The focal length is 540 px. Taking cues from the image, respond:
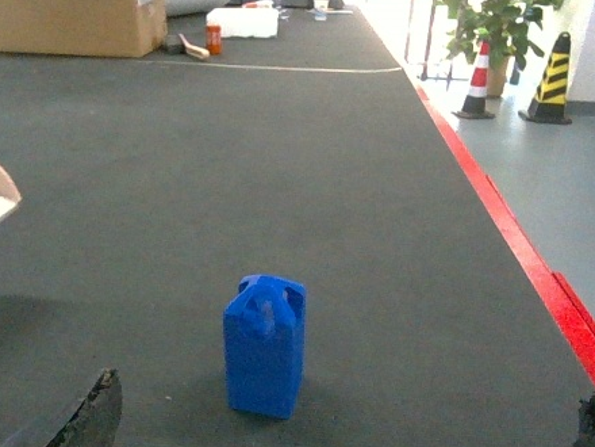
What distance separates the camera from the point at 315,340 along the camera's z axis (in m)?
0.433

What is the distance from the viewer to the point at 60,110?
100.3 cm

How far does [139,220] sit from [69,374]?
0.856 ft

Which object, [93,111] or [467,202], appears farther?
[93,111]

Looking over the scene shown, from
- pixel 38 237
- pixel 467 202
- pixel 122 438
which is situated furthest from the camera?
pixel 467 202

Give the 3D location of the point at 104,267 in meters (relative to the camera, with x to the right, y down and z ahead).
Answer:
(-0.189, 0.044, 0.523)

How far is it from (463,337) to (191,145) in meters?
0.565

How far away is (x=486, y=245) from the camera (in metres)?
0.600

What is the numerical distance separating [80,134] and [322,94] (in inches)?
20.61

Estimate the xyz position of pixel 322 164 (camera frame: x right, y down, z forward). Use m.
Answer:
(0.037, -0.088, 0.816)

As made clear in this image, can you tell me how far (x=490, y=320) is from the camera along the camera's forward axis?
47.1 centimetres

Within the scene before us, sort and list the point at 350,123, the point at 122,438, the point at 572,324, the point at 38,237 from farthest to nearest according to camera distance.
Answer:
1. the point at 350,123
2. the point at 38,237
3. the point at 572,324
4. the point at 122,438

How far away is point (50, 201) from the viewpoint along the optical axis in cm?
66.1

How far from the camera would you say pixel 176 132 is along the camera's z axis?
0.919 metres

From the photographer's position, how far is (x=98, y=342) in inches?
16.63

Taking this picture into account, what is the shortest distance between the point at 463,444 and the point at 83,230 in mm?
446

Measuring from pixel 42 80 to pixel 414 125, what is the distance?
83.7cm

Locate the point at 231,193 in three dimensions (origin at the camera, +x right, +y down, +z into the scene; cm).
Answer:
(-8.6, -3.9, 70.8)

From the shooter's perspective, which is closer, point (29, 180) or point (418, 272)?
point (418, 272)

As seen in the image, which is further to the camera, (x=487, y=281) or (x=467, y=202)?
(x=467, y=202)

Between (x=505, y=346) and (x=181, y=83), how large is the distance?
3.247 feet

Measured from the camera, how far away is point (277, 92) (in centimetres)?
117.9

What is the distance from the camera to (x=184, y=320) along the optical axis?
452 mm
